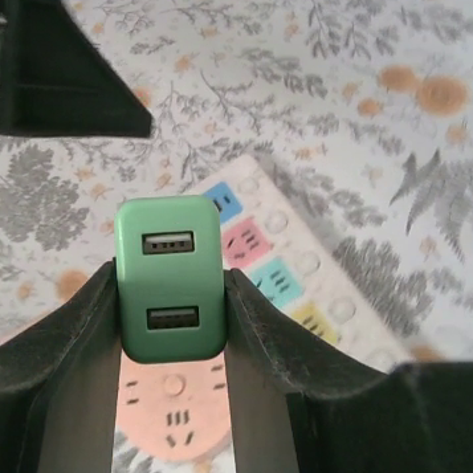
| width of the green USB plug | 0.025 meters |
| the green USB plug major axis length | 0.039 meters |
| larger camera distance the green USB plug or the round pink socket | The round pink socket |
